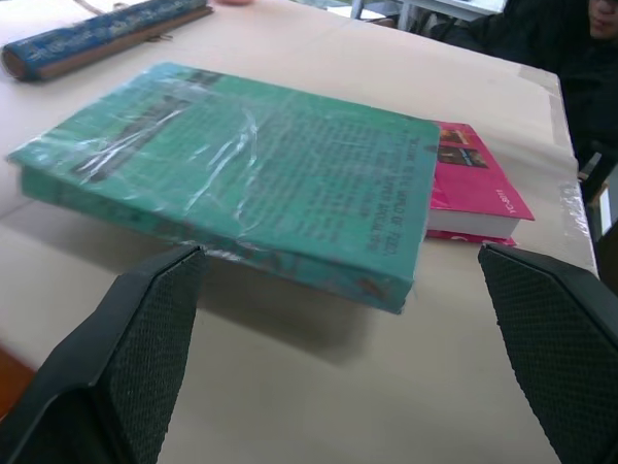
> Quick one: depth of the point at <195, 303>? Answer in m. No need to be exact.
Approx. 0.09 m
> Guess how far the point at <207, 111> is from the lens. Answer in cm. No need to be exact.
Approx. 28 cm
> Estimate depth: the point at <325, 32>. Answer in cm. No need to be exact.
Approx. 64 cm
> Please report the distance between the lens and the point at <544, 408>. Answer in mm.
Approx. 76 mm
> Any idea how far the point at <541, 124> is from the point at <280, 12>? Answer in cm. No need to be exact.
Approx. 46 cm
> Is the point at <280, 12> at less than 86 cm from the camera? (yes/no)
Yes
